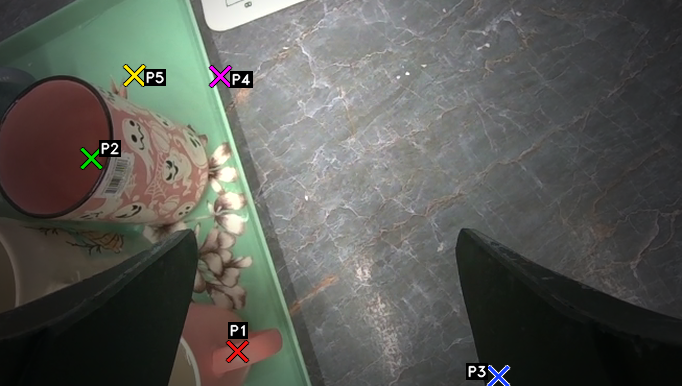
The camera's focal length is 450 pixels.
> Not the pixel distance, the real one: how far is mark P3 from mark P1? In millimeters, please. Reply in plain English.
The distance is about 172 millimetres.
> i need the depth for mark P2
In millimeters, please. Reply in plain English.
That's 305 millimetres.
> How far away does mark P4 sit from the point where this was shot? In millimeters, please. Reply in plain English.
The depth is 377 millimetres.
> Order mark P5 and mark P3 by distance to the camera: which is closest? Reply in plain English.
Mark P3 is closest.
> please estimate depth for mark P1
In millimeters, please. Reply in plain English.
Approximately 251 millimetres.
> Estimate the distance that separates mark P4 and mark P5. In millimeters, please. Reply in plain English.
Looks like 83 millimetres.
